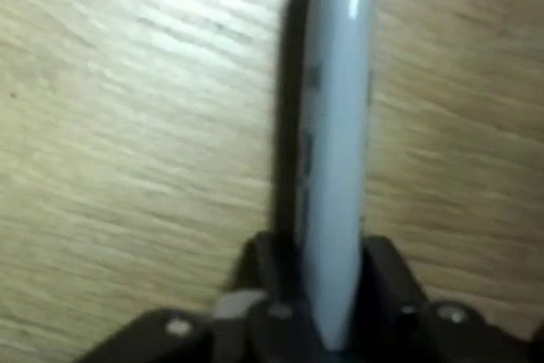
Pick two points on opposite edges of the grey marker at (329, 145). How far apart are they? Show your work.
True size: about 1.4 cm
Endpoints: (299, 144), (364, 147)
Size in the image = sqrt((364 - 299)^2 + (147 - 144)^2) = 65 px
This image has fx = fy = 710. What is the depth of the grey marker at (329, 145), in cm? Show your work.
Depth = focal length * true size / size in the image = 710 * 1.4 / 65 = 15.3 cm
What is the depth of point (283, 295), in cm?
13.7
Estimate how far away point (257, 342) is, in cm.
11.8
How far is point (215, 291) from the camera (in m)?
0.175
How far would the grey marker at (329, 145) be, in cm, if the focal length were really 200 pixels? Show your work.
Depth = focal length * true size / size in the image = 200 * 1.4 / 65 = 4.3 cm
